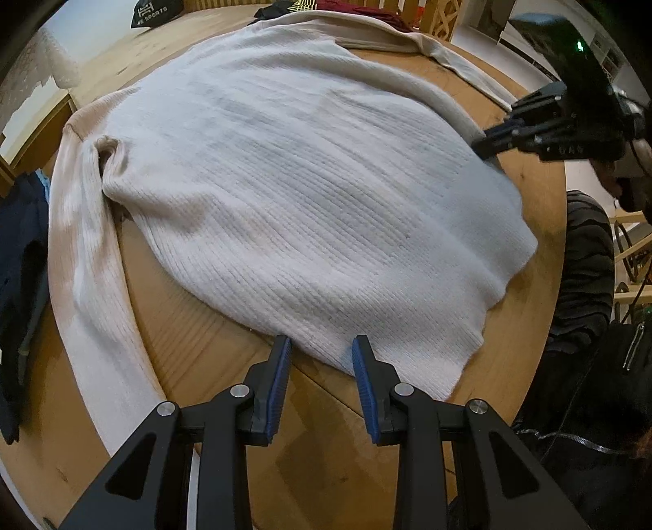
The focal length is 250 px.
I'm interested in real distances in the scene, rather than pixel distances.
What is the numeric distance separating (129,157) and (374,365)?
258mm

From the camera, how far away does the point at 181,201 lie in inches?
5.73

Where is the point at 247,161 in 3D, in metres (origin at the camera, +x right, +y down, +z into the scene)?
(-0.056, -0.084, 0.165)

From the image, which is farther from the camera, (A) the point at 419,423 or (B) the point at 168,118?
(B) the point at 168,118

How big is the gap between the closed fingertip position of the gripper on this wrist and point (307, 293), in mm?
27

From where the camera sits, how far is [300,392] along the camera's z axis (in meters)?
0.136

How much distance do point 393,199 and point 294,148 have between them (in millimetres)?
79

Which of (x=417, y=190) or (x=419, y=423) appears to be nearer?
(x=419, y=423)

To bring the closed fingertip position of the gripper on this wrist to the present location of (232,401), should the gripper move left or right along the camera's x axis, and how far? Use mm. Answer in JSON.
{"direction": "left", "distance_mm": 30}

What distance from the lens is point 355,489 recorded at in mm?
116

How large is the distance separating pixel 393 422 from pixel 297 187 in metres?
0.142

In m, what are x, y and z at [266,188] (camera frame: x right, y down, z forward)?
(-0.038, -0.059, 0.158)

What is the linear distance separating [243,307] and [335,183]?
0.094 metres

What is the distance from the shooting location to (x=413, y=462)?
49 mm

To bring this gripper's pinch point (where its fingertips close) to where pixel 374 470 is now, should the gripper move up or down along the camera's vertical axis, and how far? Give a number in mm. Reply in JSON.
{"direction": "down", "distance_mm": 86}

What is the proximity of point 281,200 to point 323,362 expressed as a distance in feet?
0.338

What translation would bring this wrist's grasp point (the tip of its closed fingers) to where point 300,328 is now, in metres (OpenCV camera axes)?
(-0.012, -0.006, 0.006)

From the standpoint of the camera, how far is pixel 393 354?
0.138 metres

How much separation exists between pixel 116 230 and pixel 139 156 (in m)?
0.071

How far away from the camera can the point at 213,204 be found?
0.492 feet

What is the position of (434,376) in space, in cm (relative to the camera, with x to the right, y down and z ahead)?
(6.8, 6.0, 13.4)

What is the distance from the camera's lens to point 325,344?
13.7 cm

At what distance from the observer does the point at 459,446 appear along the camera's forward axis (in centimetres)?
6.2

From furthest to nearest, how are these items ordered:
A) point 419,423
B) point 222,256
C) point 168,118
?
point 168,118 > point 222,256 > point 419,423

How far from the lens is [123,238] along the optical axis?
158 mm

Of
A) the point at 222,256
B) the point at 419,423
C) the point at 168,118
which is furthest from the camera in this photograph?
the point at 168,118

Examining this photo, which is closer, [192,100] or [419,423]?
[419,423]
